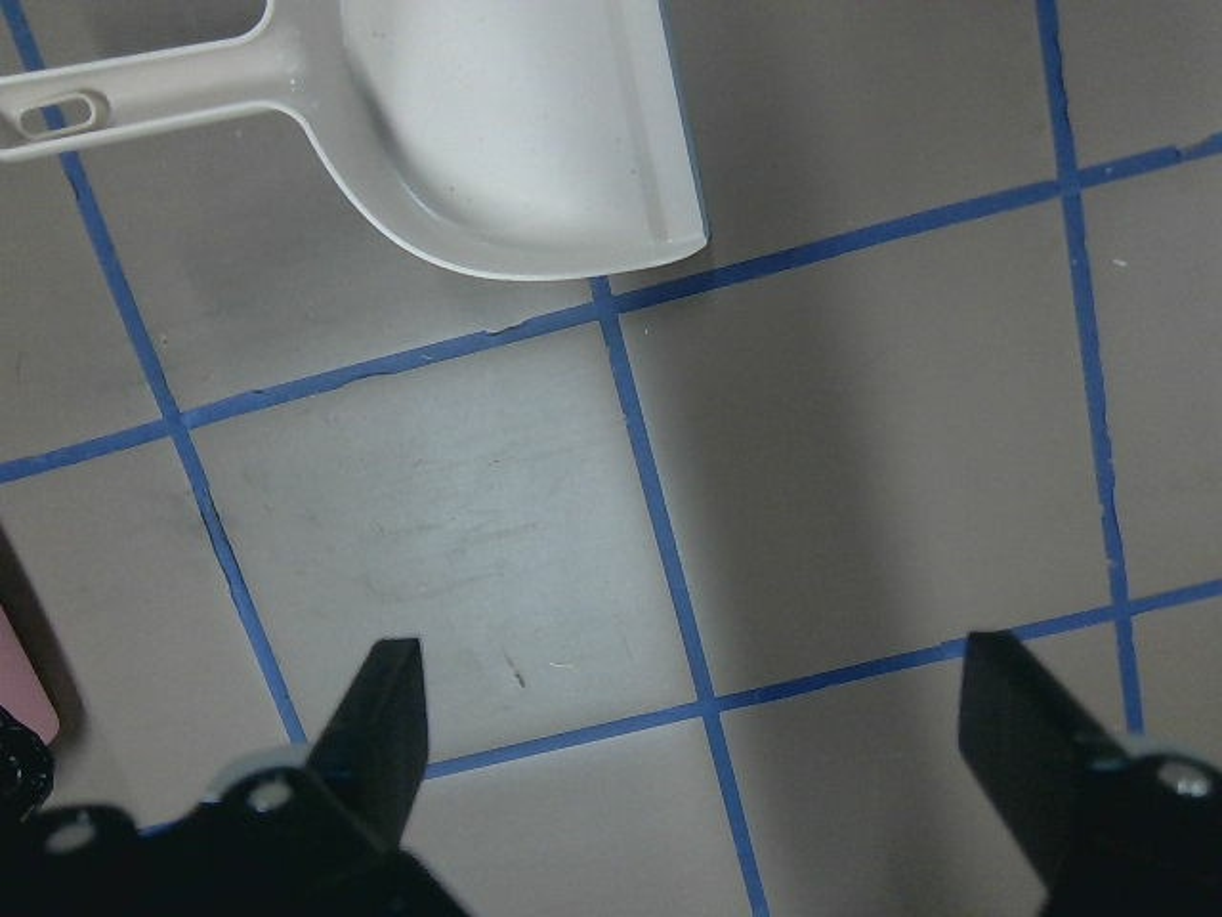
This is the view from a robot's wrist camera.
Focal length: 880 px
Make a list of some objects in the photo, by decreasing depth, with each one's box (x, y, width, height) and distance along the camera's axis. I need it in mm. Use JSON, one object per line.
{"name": "pink and black object", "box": [0, 608, 59, 225], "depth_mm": 488}
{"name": "white plastic dustpan", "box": [0, 0, 706, 279], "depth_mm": 440}

